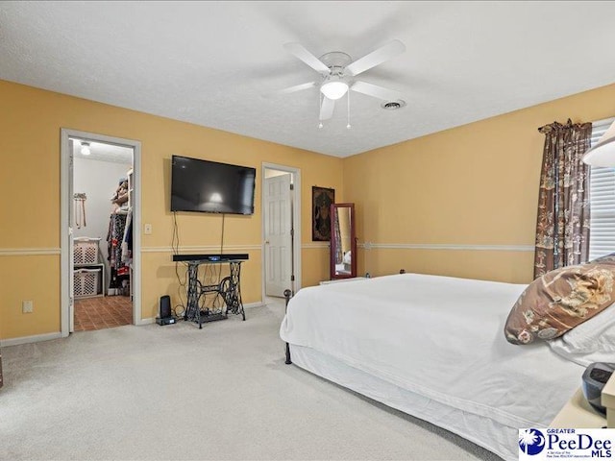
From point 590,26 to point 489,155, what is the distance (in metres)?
1.92

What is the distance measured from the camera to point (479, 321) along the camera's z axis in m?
1.72

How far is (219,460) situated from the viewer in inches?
64.4

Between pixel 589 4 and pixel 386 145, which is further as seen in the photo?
pixel 386 145

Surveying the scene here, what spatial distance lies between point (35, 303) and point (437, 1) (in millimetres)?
4345

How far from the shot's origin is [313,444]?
1769 mm

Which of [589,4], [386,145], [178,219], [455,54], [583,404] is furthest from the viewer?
[386,145]

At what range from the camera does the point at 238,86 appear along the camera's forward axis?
11.3 feet

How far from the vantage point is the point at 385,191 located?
18.4 ft

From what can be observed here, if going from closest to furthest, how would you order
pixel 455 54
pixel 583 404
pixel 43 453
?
1. pixel 583 404
2. pixel 43 453
3. pixel 455 54

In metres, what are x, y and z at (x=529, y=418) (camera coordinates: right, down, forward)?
(0.92, 0.78, 1.45)

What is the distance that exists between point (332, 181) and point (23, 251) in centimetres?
441

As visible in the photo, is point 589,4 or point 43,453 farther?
point 589,4

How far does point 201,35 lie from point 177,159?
2.00 m

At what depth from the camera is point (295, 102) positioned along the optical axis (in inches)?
150

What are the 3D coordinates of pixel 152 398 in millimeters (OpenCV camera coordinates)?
(-999, 1080, 2254)

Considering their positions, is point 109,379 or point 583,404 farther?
point 109,379

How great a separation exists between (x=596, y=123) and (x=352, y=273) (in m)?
3.66

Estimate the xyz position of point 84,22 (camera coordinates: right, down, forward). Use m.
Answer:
(-1.54, -1.43, 2.41)

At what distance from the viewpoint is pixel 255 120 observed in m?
4.40

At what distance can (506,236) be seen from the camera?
4172 mm

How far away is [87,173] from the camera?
6.70m

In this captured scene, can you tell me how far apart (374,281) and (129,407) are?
1.99 meters
